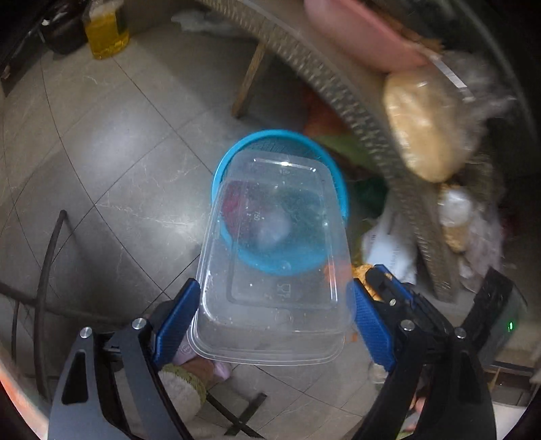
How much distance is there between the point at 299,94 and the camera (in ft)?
1.972

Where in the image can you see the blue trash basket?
(273,140)

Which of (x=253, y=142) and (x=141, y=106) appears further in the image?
(x=141, y=106)

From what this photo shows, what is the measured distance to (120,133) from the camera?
42.2 centimetres

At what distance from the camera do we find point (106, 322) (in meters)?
0.378

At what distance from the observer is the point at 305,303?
10.9cm

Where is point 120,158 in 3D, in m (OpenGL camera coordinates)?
(-0.401, 0.183, -0.425)

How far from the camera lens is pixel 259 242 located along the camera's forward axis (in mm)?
126

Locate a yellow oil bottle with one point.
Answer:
[104,30]

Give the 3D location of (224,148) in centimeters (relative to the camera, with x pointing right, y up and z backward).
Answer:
(-12.4, 21.4, -52.5)

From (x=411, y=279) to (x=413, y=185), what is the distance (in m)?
0.308

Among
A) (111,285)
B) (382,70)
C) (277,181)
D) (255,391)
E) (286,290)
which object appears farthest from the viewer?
(255,391)

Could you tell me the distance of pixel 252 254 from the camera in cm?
12.1

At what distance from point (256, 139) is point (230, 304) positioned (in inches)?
12.02

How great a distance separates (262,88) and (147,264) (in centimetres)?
61.8

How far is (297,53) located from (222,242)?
298mm

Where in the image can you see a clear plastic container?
(274, 257)

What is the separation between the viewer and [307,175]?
0.163 meters

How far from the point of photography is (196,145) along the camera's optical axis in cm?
50.0
